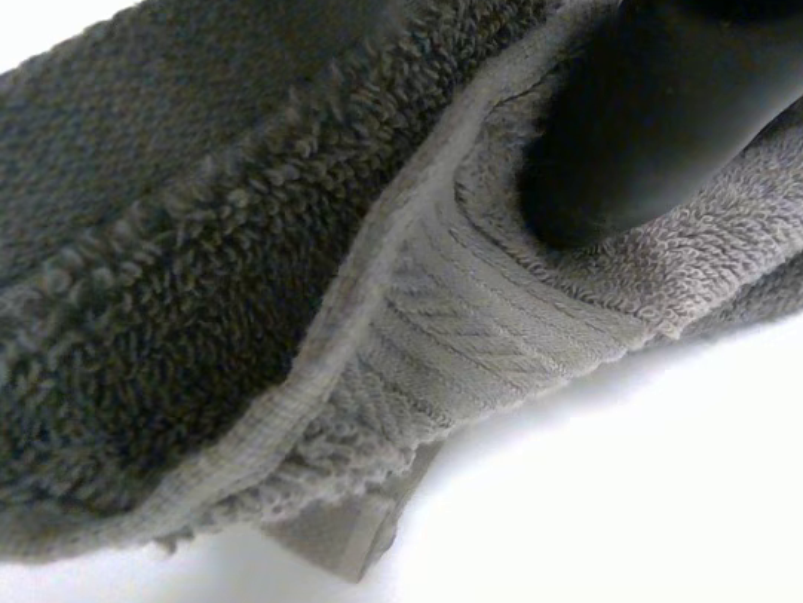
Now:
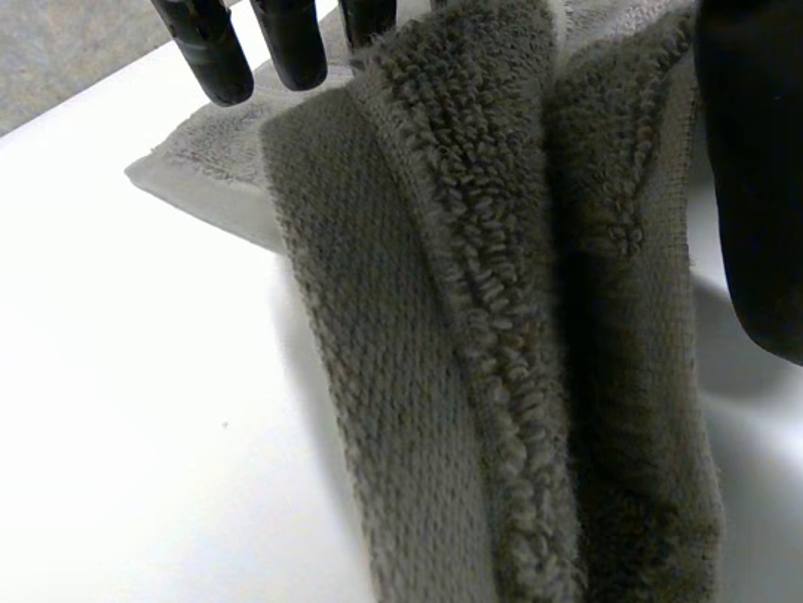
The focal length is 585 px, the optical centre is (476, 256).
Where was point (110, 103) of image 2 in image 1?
out of view
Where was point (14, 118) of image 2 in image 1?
out of view
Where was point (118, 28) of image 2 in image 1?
out of view
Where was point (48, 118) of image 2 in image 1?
out of view
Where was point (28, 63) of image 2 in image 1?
out of view
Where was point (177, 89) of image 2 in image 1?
out of view
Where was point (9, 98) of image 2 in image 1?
out of view
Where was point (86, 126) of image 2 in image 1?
out of view
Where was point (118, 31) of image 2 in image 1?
out of view
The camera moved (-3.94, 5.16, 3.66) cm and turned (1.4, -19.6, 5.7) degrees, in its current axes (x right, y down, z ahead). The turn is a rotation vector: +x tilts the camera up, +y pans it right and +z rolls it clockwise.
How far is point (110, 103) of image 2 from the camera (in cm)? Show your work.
Match in image 1: out of view, so can't triangulate
Depth ≈ 52.2 cm
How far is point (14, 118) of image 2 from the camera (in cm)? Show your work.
Match in image 1: out of view, so can't triangulate
Depth ≈ 57.8 cm
